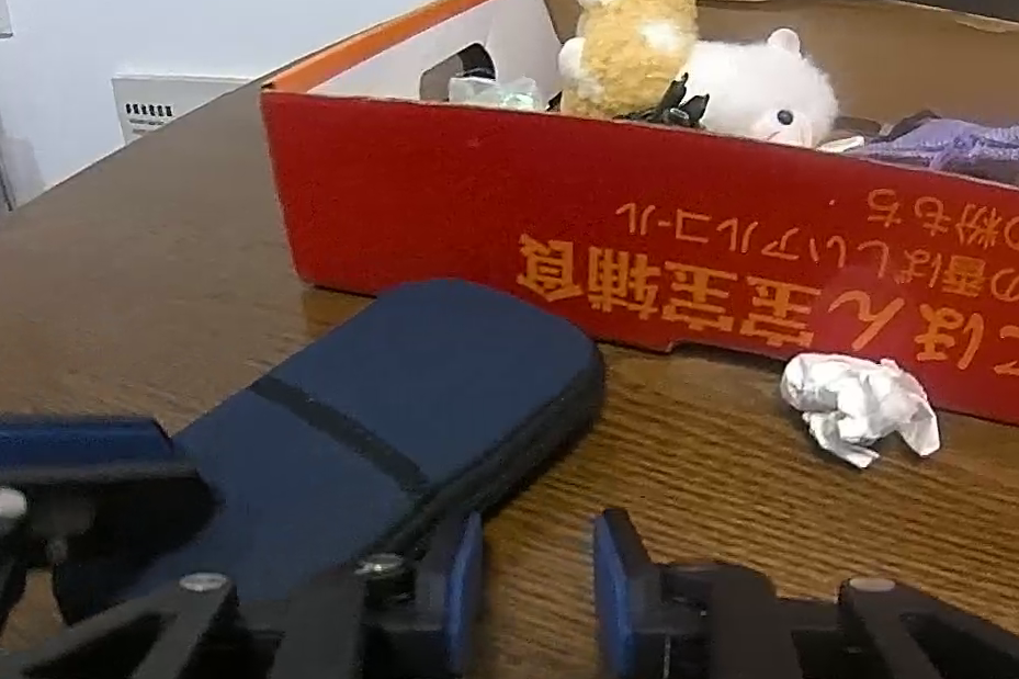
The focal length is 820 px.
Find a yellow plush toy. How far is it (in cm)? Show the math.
Pixel: (635, 40)
Opposite edges: (574, 37), (697, 37)
Span in pixels = 697 − 574 = 123 px
Physical span ≈ 5.4 cm
Distance from the camera = focal length × physical span ÷ span in pixels = 820 × 5.4 ÷ 123 = 36.0 cm
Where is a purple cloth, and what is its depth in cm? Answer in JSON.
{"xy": [959, 144], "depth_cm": 20.6}
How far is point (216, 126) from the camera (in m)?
0.437
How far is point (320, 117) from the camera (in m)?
0.231
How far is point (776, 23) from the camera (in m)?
0.378
